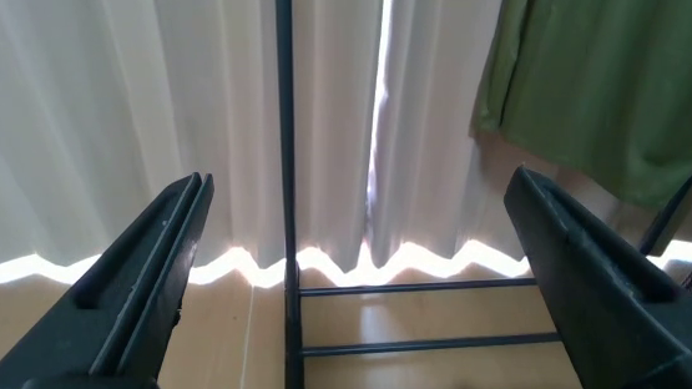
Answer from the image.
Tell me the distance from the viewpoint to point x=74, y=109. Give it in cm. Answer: 75.7
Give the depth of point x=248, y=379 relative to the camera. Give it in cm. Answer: 79.5
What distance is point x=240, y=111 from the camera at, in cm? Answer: 82.4
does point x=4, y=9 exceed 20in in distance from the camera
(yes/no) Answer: yes
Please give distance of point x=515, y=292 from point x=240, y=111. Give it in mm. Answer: 770
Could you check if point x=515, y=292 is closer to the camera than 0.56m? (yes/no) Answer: no
